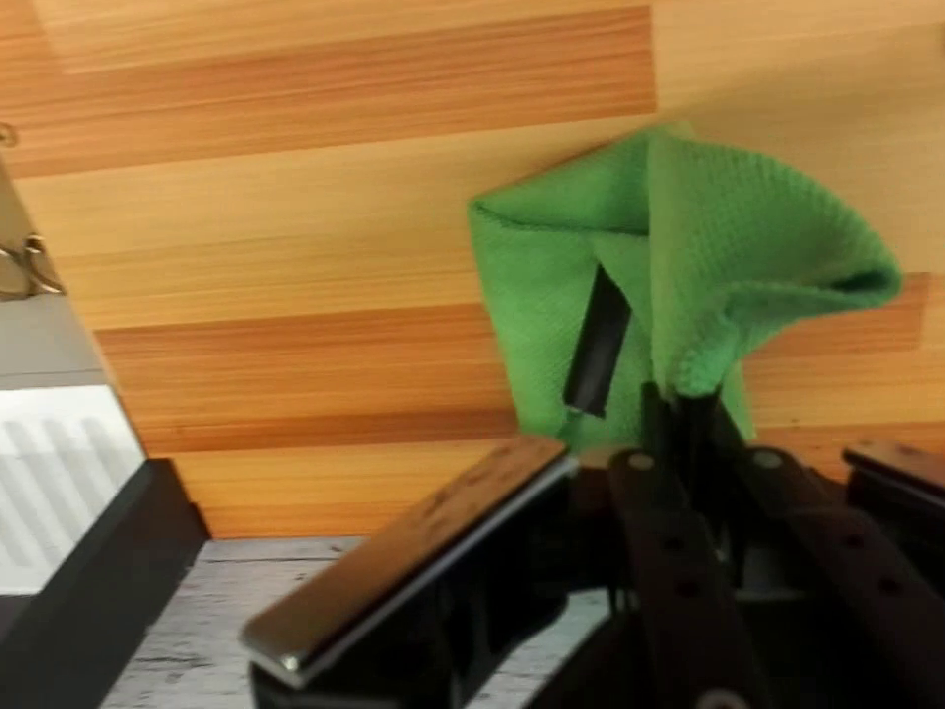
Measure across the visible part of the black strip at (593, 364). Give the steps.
Actual size ≈ 4.6 cm
Endpoints: (581, 414), (615, 283)
Size in pixels = sqrt((615 - 581)^2 + (414 - 283)^2) = 135 px
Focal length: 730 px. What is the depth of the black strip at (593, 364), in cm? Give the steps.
Distance from the camera = focal length * actual size / size in pixels = 730 * 4.6 / 135 = 24.9 cm
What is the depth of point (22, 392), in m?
0.31
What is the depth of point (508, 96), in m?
0.23
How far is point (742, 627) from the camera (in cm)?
8.0
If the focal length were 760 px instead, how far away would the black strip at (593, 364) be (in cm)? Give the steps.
Distance from the camera = focal length * actual size / size in pixels = 760 * 4.6 / 135 = 25.9 cm
